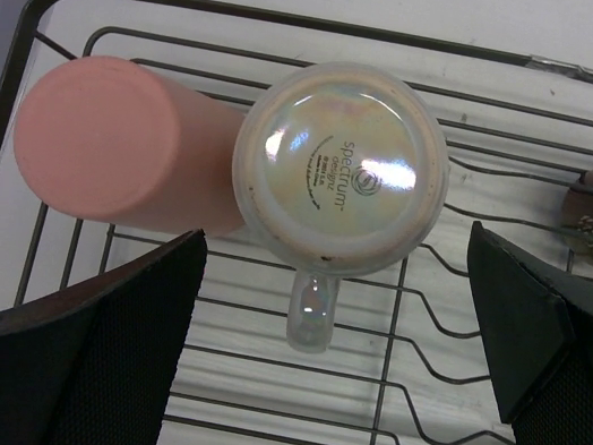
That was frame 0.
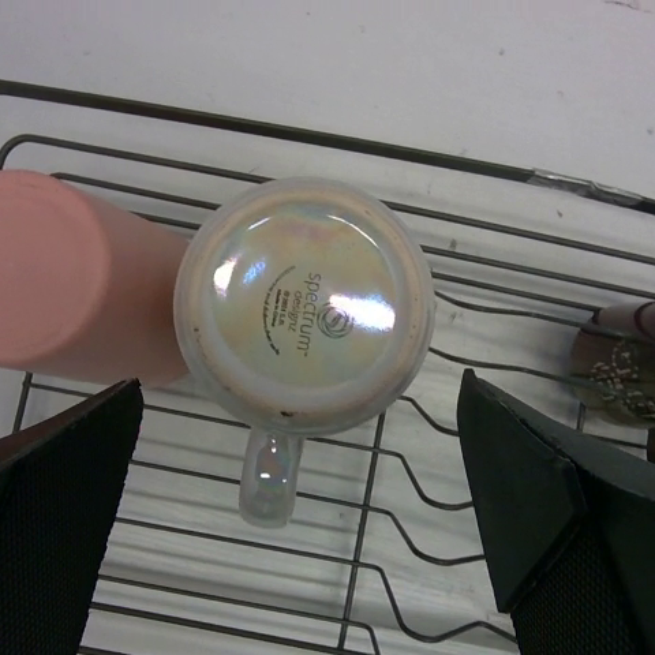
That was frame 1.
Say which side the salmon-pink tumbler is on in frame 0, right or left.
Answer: left
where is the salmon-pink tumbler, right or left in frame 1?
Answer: left
